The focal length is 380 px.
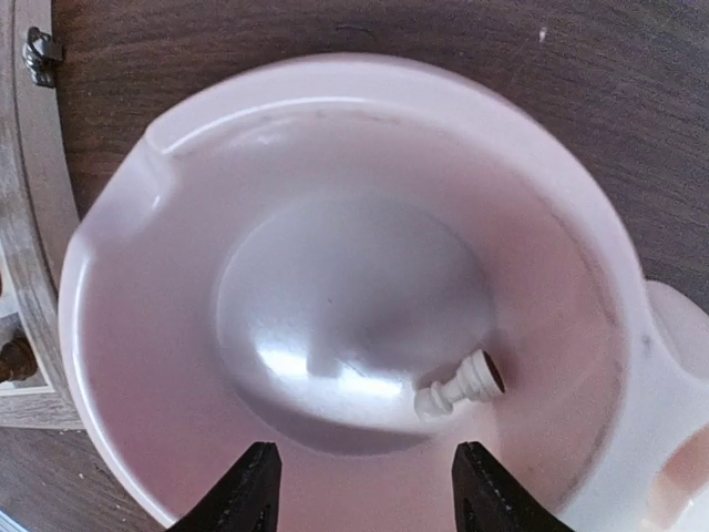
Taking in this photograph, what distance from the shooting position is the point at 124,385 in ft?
0.262

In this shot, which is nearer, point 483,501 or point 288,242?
point 483,501

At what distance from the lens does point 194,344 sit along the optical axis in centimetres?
10.7

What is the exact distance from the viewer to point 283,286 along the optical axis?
0.366 ft

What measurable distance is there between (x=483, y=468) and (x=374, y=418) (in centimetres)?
5.1

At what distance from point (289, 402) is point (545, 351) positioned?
83 mm

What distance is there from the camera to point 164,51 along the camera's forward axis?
0.101m

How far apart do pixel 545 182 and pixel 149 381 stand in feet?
0.339

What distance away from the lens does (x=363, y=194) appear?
102mm

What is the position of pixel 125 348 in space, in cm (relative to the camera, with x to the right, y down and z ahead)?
(-5.9, 2.1, 8.0)

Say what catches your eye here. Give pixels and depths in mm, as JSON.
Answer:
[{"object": "pink double bowl", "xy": [122, 333], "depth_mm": 79}]

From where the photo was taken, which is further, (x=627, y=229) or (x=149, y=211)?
(x=627, y=229)

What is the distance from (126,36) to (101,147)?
1.65 inches

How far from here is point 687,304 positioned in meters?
0.102

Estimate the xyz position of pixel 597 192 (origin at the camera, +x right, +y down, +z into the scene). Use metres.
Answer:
(0.040, -0.012, 0.054)

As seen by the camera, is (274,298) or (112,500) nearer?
(274,298)

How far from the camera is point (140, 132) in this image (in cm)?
10.7

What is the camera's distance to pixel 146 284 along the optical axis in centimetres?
8.2
